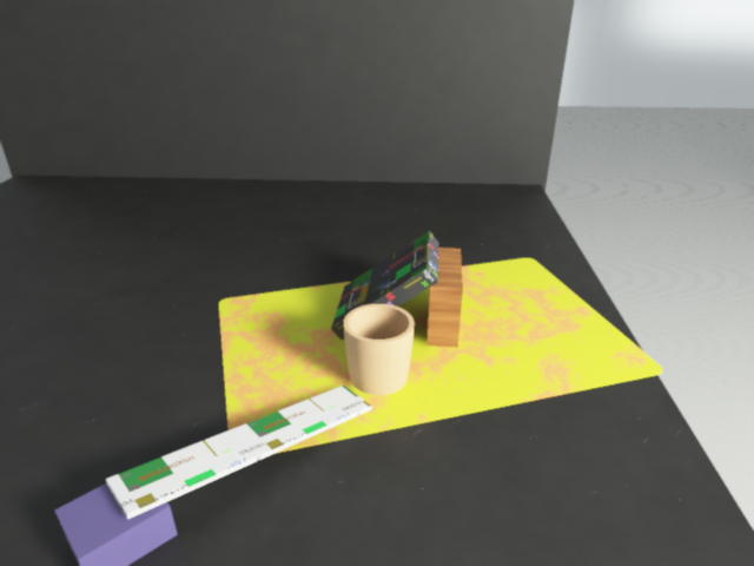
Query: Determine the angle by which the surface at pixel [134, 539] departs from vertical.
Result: about 0 deg
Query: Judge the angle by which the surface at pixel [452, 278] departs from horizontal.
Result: about 0 deg
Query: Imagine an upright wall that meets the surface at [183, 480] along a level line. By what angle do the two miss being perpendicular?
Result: about 9 deg
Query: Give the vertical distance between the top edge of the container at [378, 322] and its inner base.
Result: about 7.1 cm
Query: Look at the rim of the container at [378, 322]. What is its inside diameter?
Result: about 6.6 cm
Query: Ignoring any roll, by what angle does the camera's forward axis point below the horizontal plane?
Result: about 29 deg
